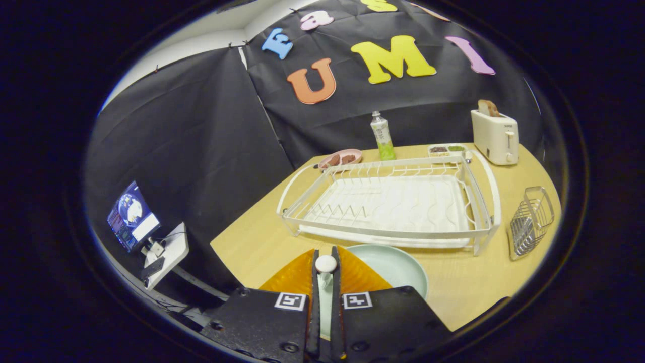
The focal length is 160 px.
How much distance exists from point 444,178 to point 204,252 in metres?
1.16

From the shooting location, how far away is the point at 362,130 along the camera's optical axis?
0.82 metres

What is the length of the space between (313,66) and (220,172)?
88.4 centimetres

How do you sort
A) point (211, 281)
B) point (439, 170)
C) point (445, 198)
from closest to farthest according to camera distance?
point (445, 198) < point (439, 170) < point (211, 281)

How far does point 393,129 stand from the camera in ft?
2.40

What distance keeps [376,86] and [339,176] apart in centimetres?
56.3

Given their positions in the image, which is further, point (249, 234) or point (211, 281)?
point (211, 281)

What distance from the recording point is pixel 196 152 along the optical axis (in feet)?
2.10

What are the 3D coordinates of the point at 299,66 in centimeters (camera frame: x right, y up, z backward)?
(-17.2, 82.7, -71.1)

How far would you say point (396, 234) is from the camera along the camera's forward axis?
20.9 centimetres

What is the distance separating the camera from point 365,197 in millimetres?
405

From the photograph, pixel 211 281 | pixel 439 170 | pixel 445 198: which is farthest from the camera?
pixel 211 281

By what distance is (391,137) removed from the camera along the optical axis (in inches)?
29.99

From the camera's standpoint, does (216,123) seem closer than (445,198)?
No

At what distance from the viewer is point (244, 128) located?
0.87m

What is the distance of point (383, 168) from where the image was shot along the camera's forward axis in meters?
0.52

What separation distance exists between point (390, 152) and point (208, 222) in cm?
98.3

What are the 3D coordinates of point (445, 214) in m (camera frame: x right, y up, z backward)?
(0.239, -0.068, -0.260)

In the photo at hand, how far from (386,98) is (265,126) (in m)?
0.80

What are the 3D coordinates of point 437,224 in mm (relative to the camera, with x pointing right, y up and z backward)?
(210, -85, -248)

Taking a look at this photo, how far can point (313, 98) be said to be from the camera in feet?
2.72

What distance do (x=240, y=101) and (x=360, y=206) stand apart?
1.04m
